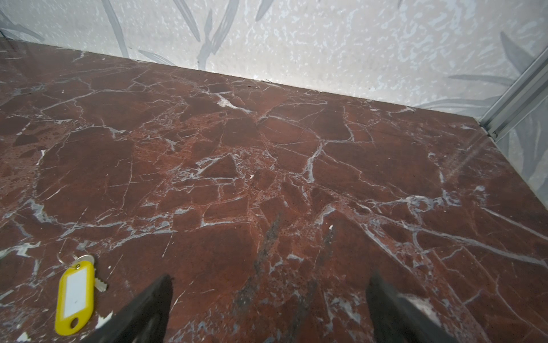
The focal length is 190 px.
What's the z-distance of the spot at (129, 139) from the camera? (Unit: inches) It's roughly 10.5in from the lens.
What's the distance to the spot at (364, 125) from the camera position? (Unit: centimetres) Looks like 31.4cm.
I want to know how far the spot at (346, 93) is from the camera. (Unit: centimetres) It's about 40.8cm away.
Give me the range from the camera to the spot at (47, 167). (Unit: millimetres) Depth: 227mm.
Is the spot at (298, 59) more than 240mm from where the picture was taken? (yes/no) yes
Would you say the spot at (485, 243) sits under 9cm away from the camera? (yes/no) no
